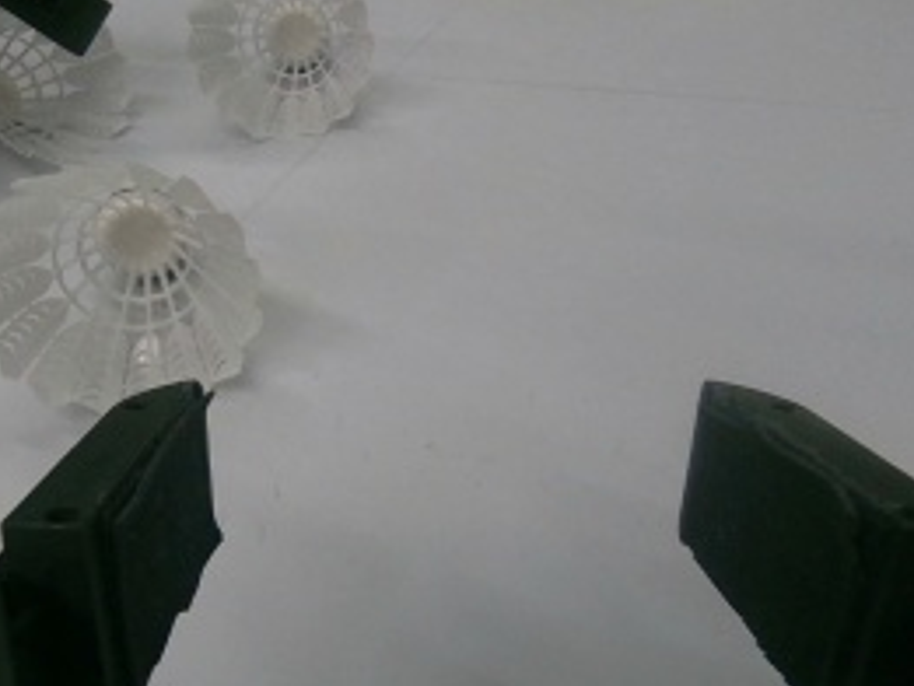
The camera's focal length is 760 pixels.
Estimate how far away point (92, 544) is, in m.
0.066
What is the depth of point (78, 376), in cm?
18.3
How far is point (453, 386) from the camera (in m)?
0.181
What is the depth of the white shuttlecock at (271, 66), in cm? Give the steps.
True size: about 6.1 cm
Edge pixels: (197, 66), (369, 66)
Size in pixels = 369 - 197 = 172 px
Depth = focal length * true size / size in pixels = 760 * 6.1 / 172 = 27.0 cm
